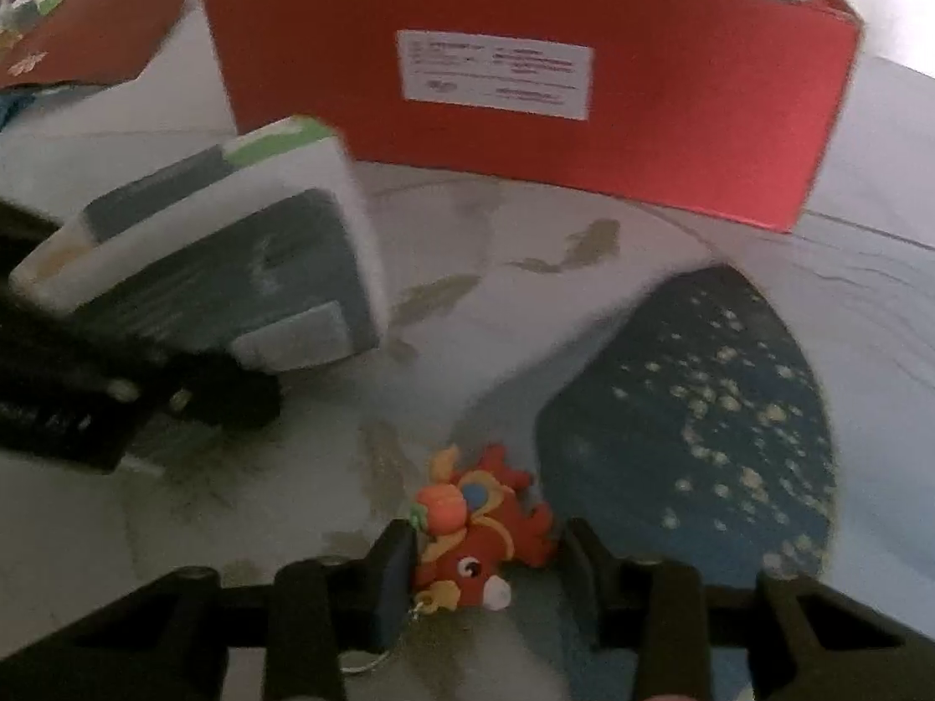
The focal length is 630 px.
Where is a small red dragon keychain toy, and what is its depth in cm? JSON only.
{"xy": [473, 517], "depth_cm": 14.6}
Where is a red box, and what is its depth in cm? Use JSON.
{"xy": [660, 52], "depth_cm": 20.2}
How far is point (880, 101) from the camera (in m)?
0.349
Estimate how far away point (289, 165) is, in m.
0.156
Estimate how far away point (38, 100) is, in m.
0.400
